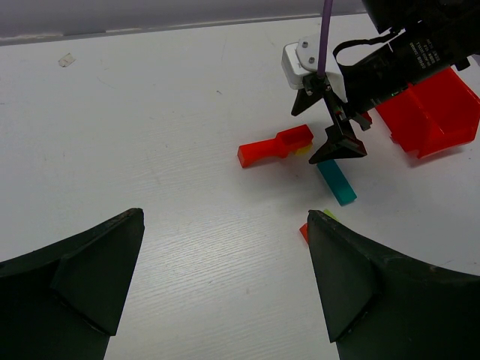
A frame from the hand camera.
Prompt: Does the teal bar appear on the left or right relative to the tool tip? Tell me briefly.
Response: The teal bar? right.

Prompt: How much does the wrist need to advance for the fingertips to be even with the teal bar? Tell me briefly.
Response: About 8.5 inches, forward only.

